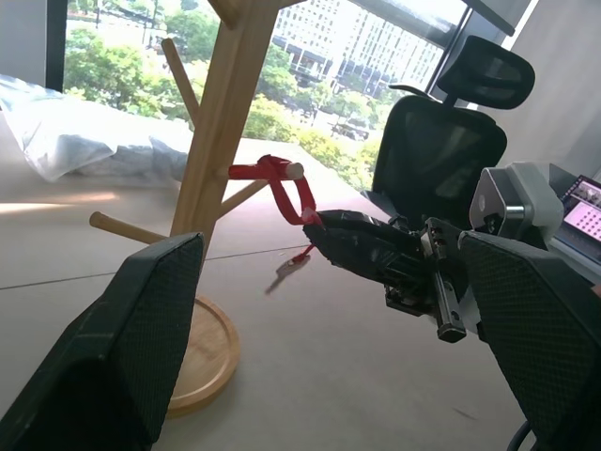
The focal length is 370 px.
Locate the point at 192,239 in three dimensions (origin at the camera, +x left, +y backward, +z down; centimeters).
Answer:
(2.8, -9.7, 0.3)

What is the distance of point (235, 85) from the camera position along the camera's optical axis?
20.3cm

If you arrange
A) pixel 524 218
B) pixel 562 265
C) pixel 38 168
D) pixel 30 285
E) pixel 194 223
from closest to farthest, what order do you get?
pixel 562 265, pixel 524 218, pixel 194 223, pixel 30 285, pixel 38 168

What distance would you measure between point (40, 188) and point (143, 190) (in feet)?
0.400

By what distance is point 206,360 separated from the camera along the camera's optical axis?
11.97 inches

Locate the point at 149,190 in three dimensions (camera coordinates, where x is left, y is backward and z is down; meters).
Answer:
(0.214, -0.524, -0.053)

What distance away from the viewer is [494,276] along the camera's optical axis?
0.087 metres

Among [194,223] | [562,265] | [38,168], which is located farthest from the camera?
[38,168]

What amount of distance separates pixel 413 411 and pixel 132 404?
1.155ft

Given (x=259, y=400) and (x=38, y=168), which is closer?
(x=259, y=400)

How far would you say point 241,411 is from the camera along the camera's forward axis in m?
0.290

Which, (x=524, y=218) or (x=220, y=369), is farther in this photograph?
(x=220, y=369)

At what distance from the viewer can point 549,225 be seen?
0.180 m

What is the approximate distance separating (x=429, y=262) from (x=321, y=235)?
6.6 centimetres

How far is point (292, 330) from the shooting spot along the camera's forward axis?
1.295 ft

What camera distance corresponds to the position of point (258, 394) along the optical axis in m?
0.310

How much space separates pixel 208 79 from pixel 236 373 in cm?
23.9

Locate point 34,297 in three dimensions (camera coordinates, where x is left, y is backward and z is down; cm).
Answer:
(22.2, -30.4, 5.9)

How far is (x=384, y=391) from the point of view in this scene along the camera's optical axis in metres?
0.362

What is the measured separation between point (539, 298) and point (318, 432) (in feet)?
0.902

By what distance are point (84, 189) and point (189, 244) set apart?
45.1 centimetres

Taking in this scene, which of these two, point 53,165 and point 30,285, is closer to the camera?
point 30,285

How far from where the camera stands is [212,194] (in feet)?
0.760
